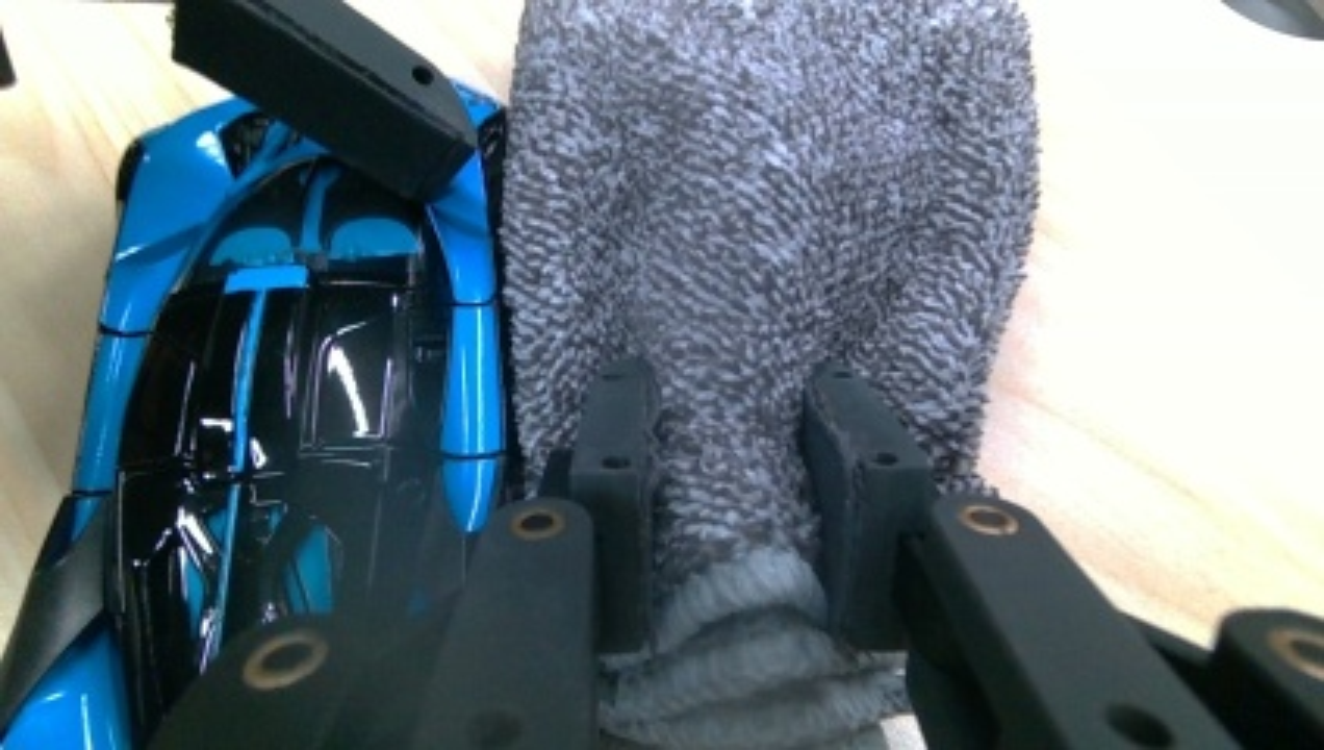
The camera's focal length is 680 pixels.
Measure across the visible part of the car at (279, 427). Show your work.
Real size ≈ 6.5 cm
Endpoints: (92, 383), (502, 480)
Apparent size = √((502 - 92)² + (480 - 383)²) = 421 px
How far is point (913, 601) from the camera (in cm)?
6.4
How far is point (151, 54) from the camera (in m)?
0.16
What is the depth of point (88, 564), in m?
0.09
